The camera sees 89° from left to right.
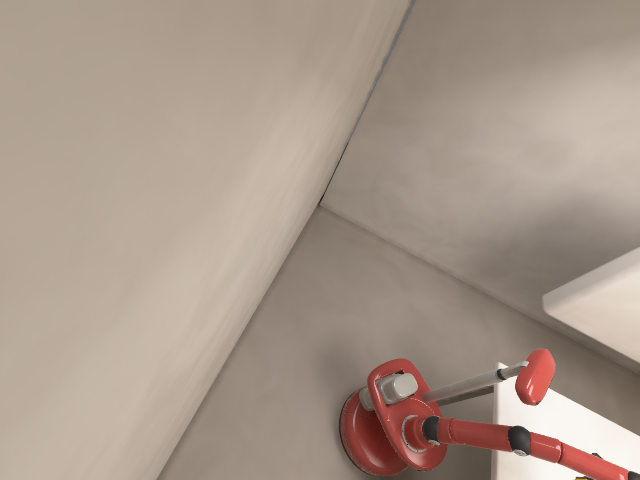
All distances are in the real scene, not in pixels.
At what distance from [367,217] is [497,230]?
101.6 cm

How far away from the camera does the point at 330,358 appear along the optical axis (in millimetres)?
2235

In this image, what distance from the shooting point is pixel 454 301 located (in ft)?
9.330

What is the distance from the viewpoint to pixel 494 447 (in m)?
1.318

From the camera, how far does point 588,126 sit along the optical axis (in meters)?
1.801

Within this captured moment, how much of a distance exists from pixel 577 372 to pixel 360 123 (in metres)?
2.792

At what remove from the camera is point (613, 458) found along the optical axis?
63.93 inches

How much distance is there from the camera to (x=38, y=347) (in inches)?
9.60

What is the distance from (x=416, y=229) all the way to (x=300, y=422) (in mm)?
1708

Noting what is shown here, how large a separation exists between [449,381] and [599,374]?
1.582 metres

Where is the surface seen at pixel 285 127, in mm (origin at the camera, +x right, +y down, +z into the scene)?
(-62, -203, 594)

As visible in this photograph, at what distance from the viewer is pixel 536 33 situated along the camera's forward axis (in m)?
1.608

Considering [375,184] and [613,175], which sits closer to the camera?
[613,175]

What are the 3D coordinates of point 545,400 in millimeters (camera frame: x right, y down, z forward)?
(1160, 826, 1691)

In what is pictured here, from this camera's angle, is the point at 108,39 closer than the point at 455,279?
Yes

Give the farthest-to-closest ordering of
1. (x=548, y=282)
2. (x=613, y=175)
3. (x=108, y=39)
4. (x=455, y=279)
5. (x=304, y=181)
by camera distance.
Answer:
1. (x=455, y=279)
2. (x=548, y=282)
3. (x=613, y=175)
4. (x=304, y=181)
5. (x=108, y=39)

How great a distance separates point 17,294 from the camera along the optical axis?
20.0 centimetres

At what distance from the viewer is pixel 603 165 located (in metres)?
1.909

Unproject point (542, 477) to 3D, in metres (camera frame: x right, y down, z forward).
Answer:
(0.991, 1.058, 1.464)

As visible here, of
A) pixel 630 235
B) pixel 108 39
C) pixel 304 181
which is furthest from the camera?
pixel 630 235

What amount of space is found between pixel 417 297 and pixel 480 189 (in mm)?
995

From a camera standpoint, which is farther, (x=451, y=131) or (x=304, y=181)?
(x=451, y=131)

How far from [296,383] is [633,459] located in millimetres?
1790
